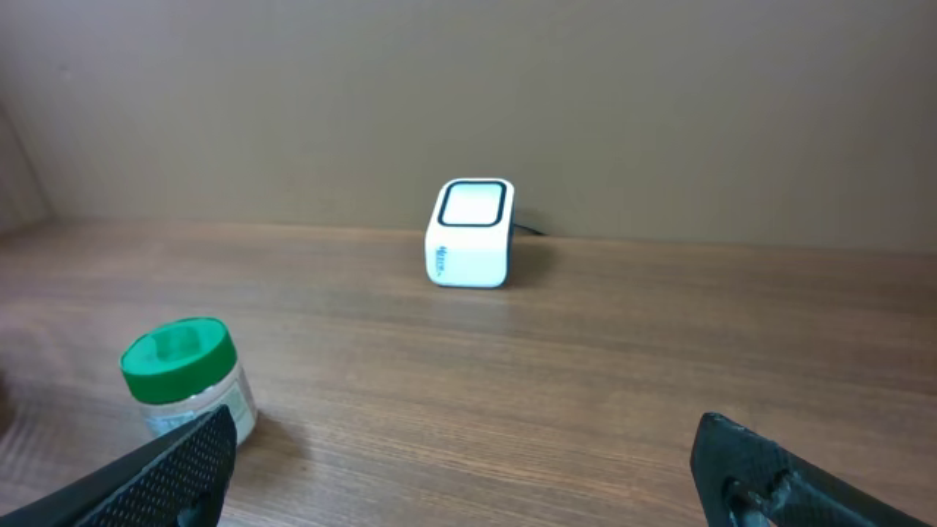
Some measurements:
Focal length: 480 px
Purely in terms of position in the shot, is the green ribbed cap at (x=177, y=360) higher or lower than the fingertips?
Higher.

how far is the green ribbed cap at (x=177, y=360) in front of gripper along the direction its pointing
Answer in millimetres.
171mm.

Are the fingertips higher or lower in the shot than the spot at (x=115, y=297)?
Lower.

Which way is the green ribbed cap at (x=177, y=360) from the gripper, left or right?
Left.

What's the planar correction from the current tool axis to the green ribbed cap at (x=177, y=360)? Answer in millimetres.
181mm to the left, 109mm down.

